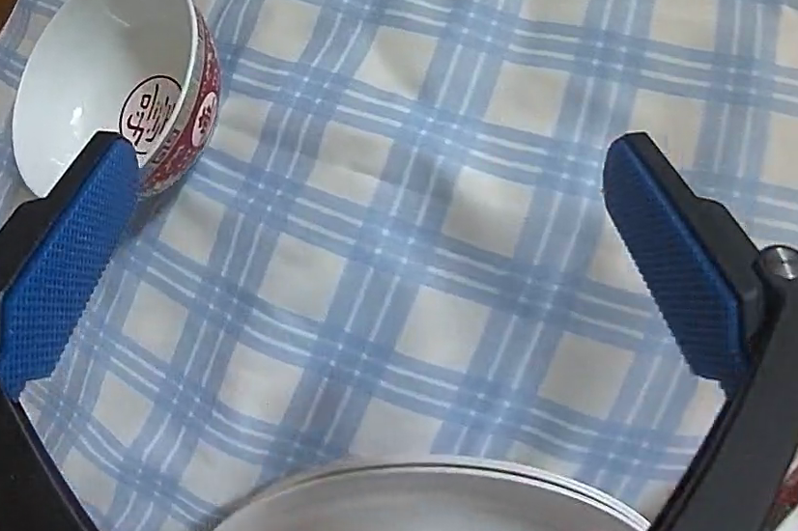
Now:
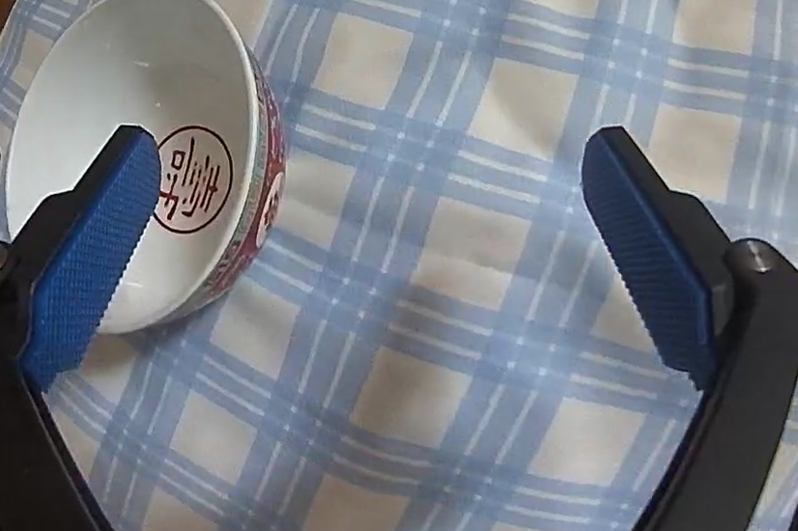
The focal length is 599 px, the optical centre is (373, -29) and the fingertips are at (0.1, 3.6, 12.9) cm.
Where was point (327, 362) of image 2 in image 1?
[242, 247]
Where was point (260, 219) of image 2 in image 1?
[194, 123]
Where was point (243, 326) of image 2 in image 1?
[184, 224]
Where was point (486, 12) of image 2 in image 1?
out of view
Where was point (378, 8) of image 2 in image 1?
out of view
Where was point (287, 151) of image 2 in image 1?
[223, 87]
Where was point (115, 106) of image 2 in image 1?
[99, 58]
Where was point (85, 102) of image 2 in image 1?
[77, 55]
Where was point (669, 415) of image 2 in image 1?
[511, 311]
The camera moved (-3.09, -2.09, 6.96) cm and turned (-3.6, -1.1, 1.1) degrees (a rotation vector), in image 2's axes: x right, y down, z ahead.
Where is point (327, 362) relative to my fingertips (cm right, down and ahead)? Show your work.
Same point in image 1: (242, 247)
Lens distortion: too large to triangulate
Depth by eye ≈ 15.1 cm
Right of the camera ≈ -1.4 cm
Down from the camera ≈ 11.7 cm
Offset = (right, down, depth) - fingertips = (-1.4, 11.7, 15.1) - (0.1, 3.6, 12.9) = (-1.5, 8.1, 2.2) cm
Between the fingers? no
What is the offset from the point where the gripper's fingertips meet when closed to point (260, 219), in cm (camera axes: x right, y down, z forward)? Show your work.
Same point in image 1: (194, 123)
Lens distortion: noticeable, but triangulation still works here
Without the rotation = (194, 123) rotated by (3.6, 1.1, -1.1) degrees = (211, 86)
Disparity in y = 86 - 219 = -133 px
Pixels from centre = 86 - (-29) = 115 px
Depth = (focal length × move down - pixels from centre × move ahead) / disparity = (599 × (-2.09) - 115 × 6.96) / (-133) = (-1251.91 - 800.4) / (-133) = -2052.31 / (-133) = 15.4 cm
Right of the camera ≈ -3.1 cm
Down from the camera ≈ 6.9 cm
Offset = (right, down, depth) - fingertips = (-3.1, 6.9, 15.4) - (0.1, 3.6, 12.9) = (-3.2, 3.3, 2.5) cm
Between the fingers? no
